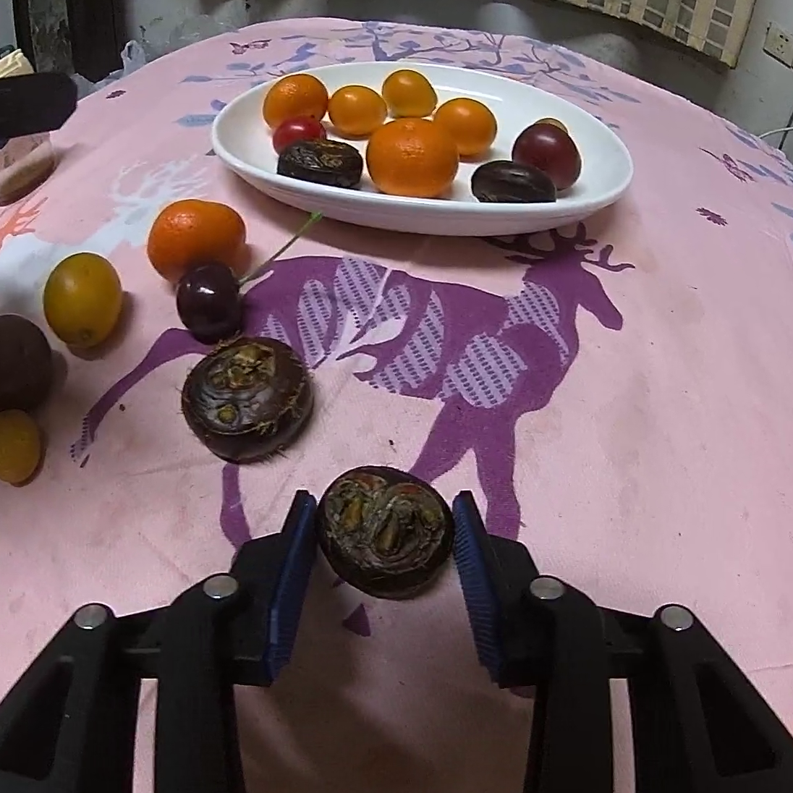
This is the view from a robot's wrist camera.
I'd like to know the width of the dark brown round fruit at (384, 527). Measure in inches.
1.4 in.
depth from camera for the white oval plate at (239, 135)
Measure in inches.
9.2 in.
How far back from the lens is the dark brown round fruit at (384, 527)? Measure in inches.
4.2 in.
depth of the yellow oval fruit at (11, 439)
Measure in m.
0.115 m.
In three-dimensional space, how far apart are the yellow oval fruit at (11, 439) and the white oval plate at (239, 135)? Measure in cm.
21.6 cm.
